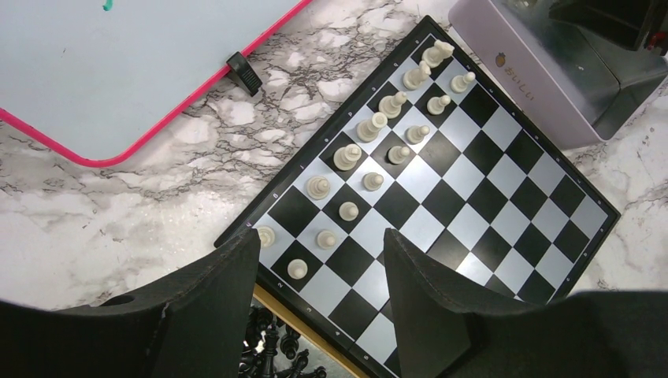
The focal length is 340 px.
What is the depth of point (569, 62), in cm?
36.1
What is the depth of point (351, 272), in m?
0.29
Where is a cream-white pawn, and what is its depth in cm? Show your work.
Position in the image: (460, 82)
Opposite edges: (452, 90), (471, 72)
Size in pixels = √((471 - 452)² + (90 - 72)²) = 26 px
True size ≈ 2.3 cm
Depth = focal length · true size / size in pixels = 340 · 2.3 / 26 = 30.1 cm
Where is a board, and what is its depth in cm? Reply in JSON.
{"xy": [485, 197], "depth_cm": 31.8}
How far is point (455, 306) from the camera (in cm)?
6.6
